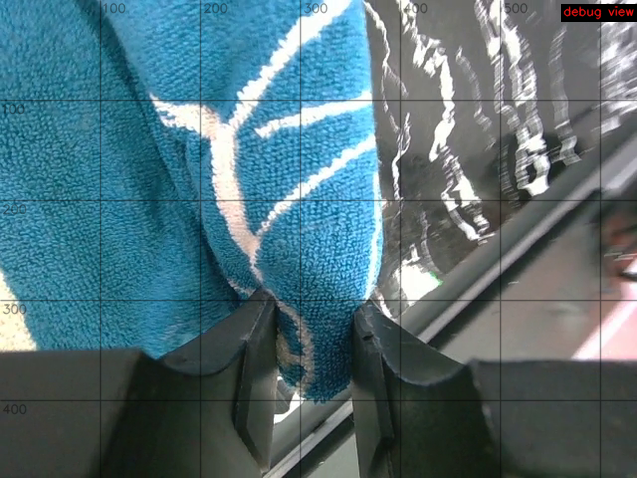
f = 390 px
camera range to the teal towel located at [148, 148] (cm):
13
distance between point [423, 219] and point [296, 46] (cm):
14
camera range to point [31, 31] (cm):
11
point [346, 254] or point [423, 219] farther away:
point [423, 219]
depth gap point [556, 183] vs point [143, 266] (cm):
14
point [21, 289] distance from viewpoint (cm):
12
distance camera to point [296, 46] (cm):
9
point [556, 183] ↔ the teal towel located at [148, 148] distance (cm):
26
